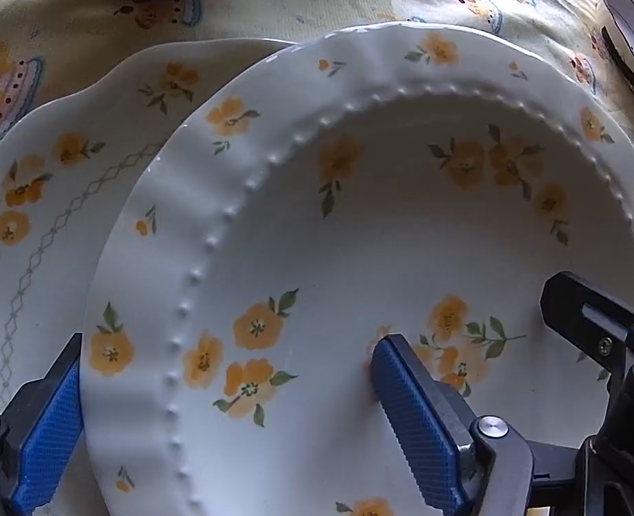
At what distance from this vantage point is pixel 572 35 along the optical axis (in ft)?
0.87

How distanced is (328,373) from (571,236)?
100 mm

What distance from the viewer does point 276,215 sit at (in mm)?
109

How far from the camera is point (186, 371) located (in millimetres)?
95

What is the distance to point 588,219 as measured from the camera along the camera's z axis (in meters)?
0.13

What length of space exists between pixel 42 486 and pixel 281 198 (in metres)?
0.09

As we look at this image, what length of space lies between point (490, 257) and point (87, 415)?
0.13m

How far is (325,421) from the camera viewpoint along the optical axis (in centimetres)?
11.9

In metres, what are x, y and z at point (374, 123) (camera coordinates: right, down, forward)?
(0.017, -0.037, 0.113)

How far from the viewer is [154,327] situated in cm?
9.1

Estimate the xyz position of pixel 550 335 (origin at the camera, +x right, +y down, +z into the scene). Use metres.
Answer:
(0.087, 0.029, 0.138)

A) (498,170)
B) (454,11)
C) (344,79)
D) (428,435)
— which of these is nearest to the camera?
(428,435)

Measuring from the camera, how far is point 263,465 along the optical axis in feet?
0.35

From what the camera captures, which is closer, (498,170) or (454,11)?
(498,170)

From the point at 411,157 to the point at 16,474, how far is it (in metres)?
0.13

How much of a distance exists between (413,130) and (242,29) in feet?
0.28

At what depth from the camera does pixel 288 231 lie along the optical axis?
11.4 centimetres

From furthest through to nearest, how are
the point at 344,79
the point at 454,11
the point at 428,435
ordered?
the point at 454,11 → the point at 344,79 → the point at 428,435

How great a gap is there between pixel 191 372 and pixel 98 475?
0.123ft

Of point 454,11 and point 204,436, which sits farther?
point 454,11

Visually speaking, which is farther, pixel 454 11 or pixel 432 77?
pixel 454 11

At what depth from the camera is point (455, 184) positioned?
0.13m

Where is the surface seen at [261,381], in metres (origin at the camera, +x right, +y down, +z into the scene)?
(-0.014, 0.034, 0.113)
